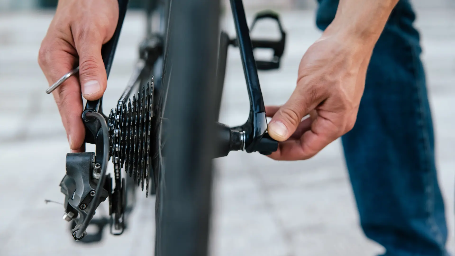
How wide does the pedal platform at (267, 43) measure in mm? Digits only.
85
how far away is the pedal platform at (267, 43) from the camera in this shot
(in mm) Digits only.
767
